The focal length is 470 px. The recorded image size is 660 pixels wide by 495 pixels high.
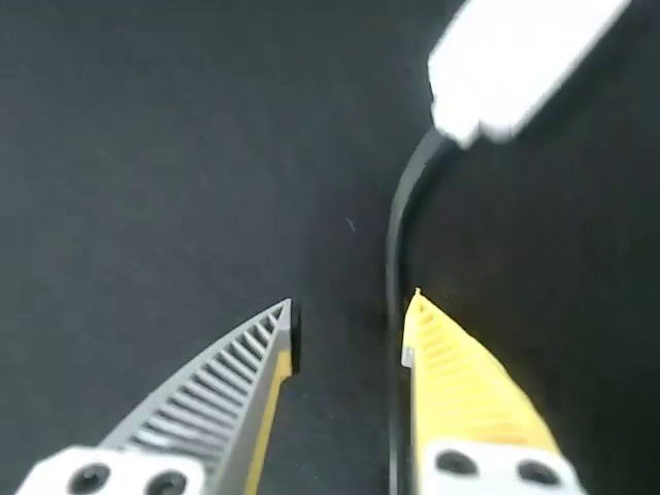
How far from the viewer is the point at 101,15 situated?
14.4 centimetres

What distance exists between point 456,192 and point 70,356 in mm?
126

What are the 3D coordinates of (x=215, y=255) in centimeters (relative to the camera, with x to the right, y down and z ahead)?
(-3.0, 0.4, 13.6)

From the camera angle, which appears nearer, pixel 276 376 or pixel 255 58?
pixel 276 376

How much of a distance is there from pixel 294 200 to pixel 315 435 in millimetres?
67

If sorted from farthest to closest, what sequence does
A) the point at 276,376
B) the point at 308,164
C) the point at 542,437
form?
the point at 308,164 > the point at 276,376 > the point at 542,437

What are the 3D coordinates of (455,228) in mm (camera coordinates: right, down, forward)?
(36, -3, 124)

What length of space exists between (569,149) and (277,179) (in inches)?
3.00

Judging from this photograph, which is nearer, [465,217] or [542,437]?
[542,437]

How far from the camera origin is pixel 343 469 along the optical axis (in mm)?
131

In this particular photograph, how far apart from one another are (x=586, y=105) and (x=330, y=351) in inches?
3.60

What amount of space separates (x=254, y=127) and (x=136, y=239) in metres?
0.049

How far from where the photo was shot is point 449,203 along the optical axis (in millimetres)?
124

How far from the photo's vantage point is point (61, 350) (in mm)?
148

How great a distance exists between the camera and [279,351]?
0.112 metres

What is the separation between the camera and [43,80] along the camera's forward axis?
0.486ft

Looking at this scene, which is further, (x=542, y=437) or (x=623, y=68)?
(x=623, y=68)

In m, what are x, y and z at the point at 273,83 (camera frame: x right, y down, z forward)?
(-0.013, -0.045, 0.134)

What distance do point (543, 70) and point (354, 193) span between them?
0.179ft

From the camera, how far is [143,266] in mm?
141

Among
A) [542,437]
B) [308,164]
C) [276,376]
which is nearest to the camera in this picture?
[542,437]

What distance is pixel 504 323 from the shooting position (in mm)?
122

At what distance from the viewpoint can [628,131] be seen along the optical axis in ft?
0.380
